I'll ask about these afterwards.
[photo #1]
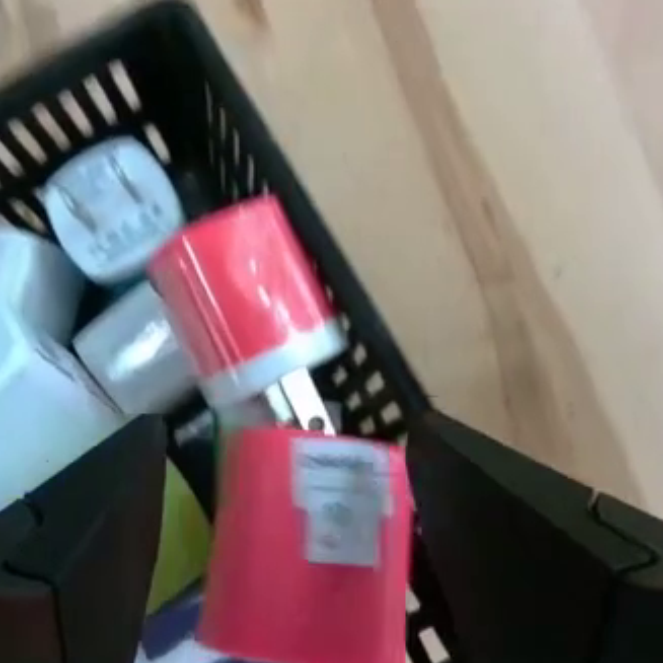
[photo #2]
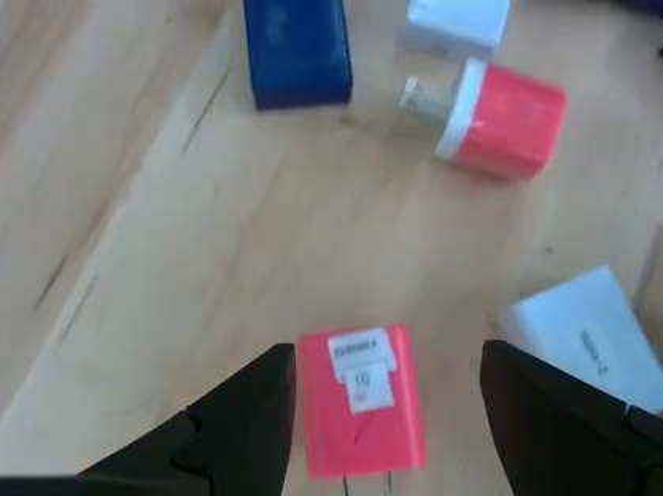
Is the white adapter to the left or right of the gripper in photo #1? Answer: Left.
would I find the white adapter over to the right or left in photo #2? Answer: Right.
